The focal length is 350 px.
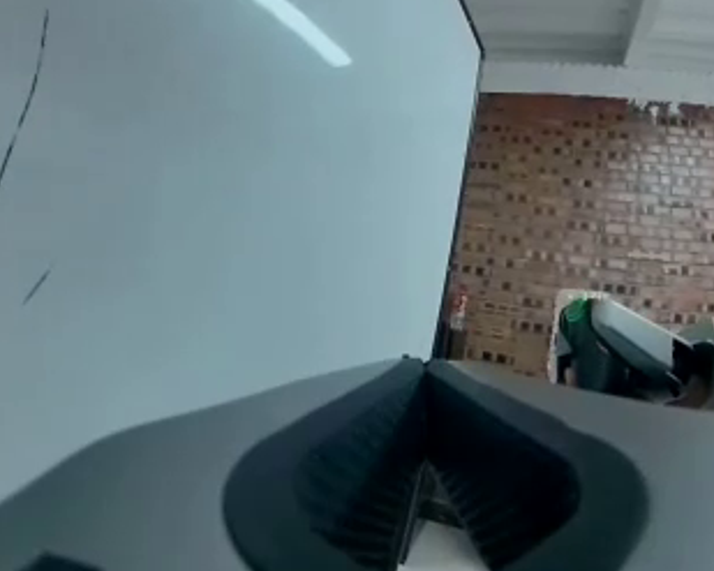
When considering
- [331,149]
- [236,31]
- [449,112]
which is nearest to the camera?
[236,31]

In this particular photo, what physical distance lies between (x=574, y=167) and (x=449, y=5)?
166.5 centimetres

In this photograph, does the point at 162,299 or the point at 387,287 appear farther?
the point at 387,287

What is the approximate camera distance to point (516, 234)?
72.64 inches

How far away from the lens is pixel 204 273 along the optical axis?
0.833 ft

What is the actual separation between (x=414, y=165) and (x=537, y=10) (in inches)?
82.31

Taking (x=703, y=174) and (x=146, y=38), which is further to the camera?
(x=703, y=174)

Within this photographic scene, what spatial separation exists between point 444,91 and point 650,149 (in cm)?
188.2

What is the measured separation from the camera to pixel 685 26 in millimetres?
1143

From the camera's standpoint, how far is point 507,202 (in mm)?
1869

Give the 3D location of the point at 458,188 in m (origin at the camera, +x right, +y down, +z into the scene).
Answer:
(0.190, -0.178, 0.619)

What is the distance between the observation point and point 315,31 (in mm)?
266

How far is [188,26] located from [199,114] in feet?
0.200

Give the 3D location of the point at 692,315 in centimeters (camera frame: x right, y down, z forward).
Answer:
(173.1, 29.0, 139.9)

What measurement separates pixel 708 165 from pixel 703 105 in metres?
0.425

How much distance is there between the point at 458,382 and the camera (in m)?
0.097

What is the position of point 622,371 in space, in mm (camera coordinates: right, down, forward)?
(183, 73, 214)

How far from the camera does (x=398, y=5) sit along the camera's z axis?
350 mm

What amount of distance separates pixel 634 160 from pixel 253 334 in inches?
86.25

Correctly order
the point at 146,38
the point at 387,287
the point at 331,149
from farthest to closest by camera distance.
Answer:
the point at 387,287
the point at 331,149
the point at 146,38

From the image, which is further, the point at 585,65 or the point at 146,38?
the point at 585,65

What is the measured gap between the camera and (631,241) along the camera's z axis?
1552 mm

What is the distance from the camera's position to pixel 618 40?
4.912ft
